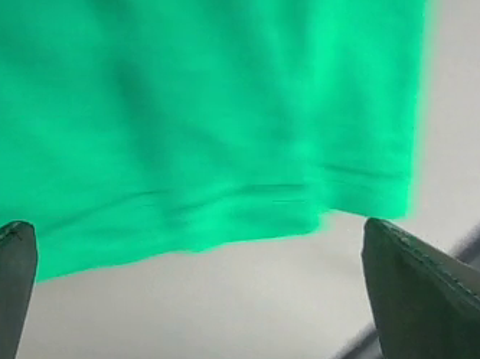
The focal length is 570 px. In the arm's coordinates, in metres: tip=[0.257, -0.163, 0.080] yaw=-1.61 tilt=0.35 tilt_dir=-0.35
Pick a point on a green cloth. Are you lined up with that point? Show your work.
Green cloth: at (130, 35)
Where the gripper would land: (178, 122)
Error right in the image ≈ -0.015 m
Error up in the image ≈ 0.034 m
Image right, in the arm's axes = (cos(yaw), sin(yaw)) = (cos(-1.61), sin(-1.61)) = (-0.039, -0.999)
Image up, in the arm's axes = (-sin(yaw), cos(yaw)) = (0.999, -0.039)
Move = error right * image right + error up * image up = -0.015 * (-0.039, -0.999) + 0.034 * (0.999, -0.039) = (0.035, 0.014) m
New position = tip + move = (0.257, -0.163) + (0.035, 0.014) = (0.292, -0.149) m
Length of the move = sqrt(0.035^2 + 0.014^2) = 0.038 m
Lined up (within 0.02 m)? 0.038 >= 0.02, so no
